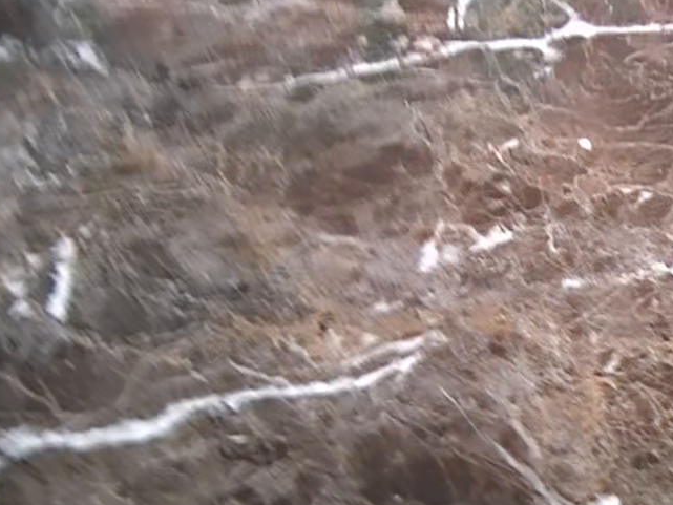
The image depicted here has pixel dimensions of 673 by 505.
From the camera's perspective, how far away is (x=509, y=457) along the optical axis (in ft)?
0.83

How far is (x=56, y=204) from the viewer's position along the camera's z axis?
1.225ft

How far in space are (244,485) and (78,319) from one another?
0.337 ft

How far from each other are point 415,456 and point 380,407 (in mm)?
24

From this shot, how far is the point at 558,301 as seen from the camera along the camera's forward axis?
0.29 m

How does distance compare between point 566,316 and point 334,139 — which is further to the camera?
point 334,139

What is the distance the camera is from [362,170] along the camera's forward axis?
35.4 centimetres

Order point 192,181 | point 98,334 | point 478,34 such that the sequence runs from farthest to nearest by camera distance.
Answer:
point 478,34 → point 192,181 → point 98,334

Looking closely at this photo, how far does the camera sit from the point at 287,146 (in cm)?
37.2

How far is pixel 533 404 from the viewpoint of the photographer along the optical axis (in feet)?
0.86

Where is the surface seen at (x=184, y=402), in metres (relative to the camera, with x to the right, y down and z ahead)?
(-0.053, 0.055, 0.297)

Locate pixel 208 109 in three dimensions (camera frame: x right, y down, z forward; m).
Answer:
(-0.055, -0.063, 0.396)

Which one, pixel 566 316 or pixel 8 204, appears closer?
pixel 566 316

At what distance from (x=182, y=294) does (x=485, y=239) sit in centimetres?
12.7

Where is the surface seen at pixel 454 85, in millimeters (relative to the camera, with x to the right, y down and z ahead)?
(62, -81, 378)

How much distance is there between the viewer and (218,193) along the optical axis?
1.181 ft

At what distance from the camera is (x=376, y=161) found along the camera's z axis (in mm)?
356

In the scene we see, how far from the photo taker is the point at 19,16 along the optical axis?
46.3 cm

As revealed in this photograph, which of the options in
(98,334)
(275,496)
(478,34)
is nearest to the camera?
(275,496)

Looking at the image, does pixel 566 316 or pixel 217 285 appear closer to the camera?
pixel 566 316

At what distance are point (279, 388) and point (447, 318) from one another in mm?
70

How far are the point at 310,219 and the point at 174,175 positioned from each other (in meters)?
0.07

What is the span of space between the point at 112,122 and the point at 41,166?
3.6 centimetres
